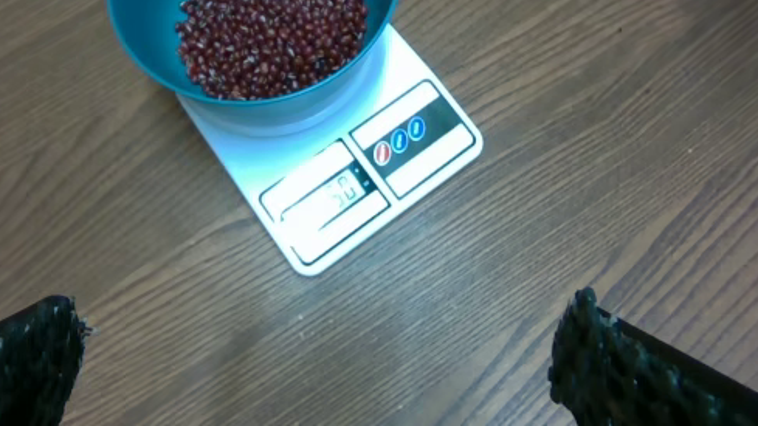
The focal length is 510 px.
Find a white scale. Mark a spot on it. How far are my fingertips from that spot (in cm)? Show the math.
Where the fingertips would meet: pixel (320, 326), depth ≈ 9.5 cm
White scale: pixel (332, 171), depth ≈ 33.1 cm
Ahead = object depth - fingertip depth = 33.1 - 9.5 = 23.6 cm
Right of the fingertips ≈ 0.5 cm
Down from the fingertips ≈ -1.9 cm
Total distance = √(ahead² + right² + down²) = √(23.6² + 0.5² + (-1.9)²) = 23.7 cm
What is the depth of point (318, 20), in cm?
32.5
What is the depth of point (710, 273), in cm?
31.7
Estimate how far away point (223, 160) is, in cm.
33.5
